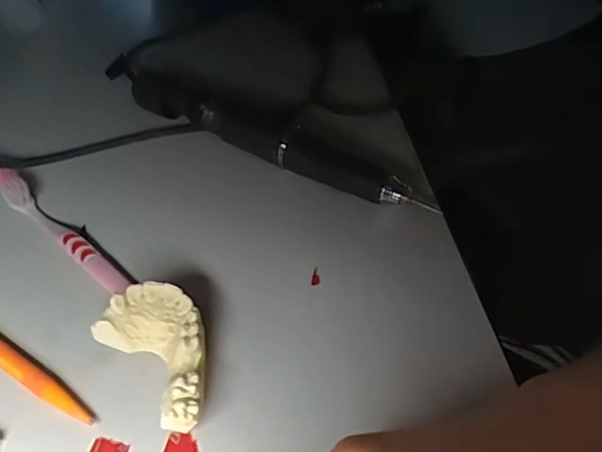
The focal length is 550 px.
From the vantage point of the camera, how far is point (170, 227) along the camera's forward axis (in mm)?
302

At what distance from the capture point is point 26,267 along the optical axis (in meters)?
0.284

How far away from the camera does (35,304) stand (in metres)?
0.272

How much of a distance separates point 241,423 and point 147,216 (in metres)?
0.133

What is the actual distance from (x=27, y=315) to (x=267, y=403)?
0.424 feet

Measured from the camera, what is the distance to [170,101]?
34.8 centimetres

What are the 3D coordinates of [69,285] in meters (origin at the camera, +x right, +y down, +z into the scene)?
(-0.116, 0.030, 0.275)

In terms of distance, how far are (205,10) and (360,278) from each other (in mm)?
343

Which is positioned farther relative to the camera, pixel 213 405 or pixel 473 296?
pixel 473 296

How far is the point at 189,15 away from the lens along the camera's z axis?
1.711ft

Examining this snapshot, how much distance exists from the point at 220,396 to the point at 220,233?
0.092 m

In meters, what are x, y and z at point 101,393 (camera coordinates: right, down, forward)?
(-0.088, 0.074, 0.242)

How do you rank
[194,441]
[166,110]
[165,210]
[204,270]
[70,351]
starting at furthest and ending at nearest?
[166,110] > [165,210] > [204,270] > [70,351] > [194,441]

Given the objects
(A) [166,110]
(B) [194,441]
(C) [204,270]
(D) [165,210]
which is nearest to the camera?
(B) [194,441]

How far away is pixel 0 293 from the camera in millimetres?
279

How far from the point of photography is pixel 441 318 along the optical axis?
0.843 ft

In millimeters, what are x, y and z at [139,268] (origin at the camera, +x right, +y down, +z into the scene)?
(-84, 22, 287)

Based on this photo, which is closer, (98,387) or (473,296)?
(98,387)

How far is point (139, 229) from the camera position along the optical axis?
303 millimetres

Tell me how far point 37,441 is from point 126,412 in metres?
0.037

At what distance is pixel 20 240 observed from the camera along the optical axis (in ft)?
0.978

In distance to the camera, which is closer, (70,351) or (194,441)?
(194,441)

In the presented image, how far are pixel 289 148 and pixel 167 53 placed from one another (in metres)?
0.142
